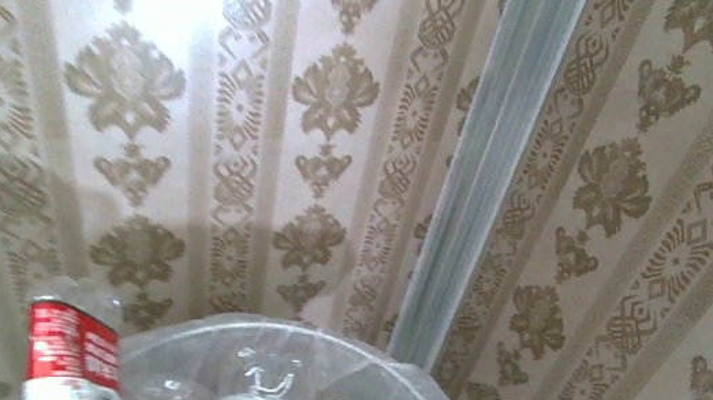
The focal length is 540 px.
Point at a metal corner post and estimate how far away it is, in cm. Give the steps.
Position in the image: (492, 219)
Edges: (461, 135), (519, 159)
Apparent span = √((519 − 461)² + (159 − 135)²) = 63 px
Physical span ≈ 5.4 cm
Distance = focal length × physical span ÷ apparent span = 540 × 5.4 ÷ 63 = 46.3 cm
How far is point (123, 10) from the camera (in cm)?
30.4
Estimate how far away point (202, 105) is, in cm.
35.9
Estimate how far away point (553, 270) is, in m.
0.438
